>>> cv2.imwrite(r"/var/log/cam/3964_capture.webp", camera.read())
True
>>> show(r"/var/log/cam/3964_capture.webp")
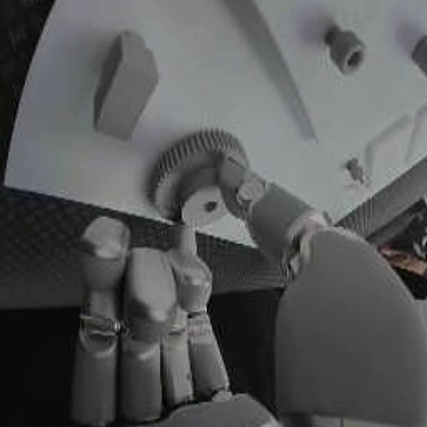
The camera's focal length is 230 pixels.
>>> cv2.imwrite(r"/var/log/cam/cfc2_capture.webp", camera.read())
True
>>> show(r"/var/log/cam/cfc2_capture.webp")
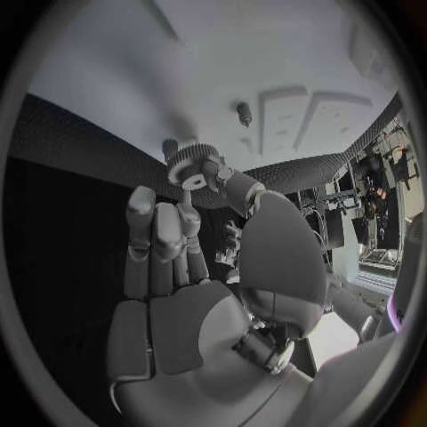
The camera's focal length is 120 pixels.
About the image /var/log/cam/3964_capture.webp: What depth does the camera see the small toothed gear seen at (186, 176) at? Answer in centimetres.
About 12.7 cm.

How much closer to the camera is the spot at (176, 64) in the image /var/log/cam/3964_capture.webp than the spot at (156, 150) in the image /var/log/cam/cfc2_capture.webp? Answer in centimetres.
6.9 cm.

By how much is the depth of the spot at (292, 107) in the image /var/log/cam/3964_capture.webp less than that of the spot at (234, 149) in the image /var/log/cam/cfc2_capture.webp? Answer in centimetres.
5.8 cm.

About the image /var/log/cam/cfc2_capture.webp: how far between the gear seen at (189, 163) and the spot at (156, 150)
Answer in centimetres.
About 7.6 cm.

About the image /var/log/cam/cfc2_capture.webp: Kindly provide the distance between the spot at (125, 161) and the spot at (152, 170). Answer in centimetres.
About 5.6 cm.

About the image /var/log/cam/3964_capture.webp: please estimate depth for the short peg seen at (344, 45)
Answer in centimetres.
About 7.4 cm.

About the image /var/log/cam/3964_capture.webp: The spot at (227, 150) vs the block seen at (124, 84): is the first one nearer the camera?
No.

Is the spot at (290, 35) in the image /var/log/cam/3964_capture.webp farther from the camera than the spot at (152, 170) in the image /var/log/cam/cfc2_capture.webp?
No.

